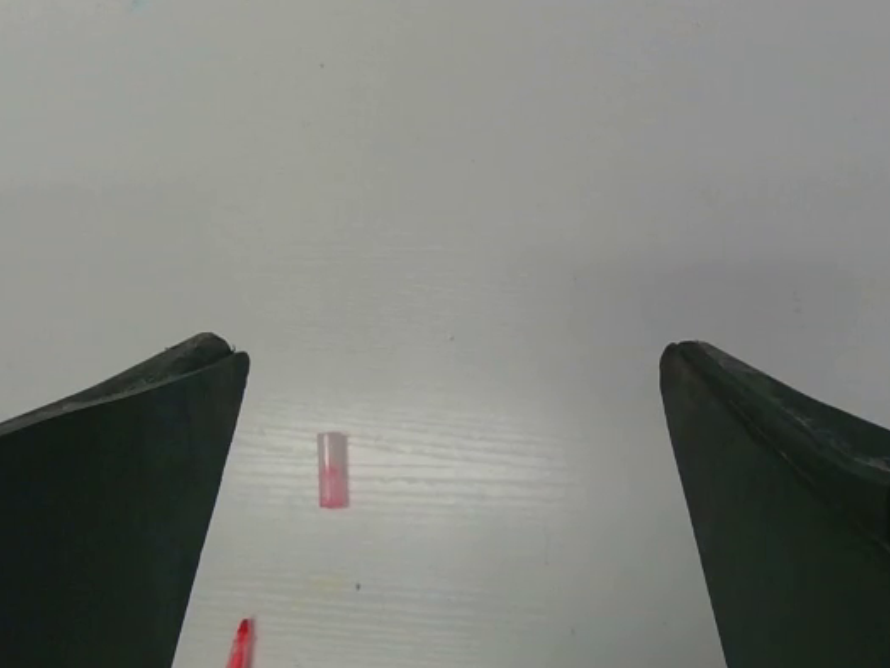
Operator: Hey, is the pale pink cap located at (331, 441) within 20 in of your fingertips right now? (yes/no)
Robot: Yes.
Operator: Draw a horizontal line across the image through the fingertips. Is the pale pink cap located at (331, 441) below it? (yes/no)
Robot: Yes.
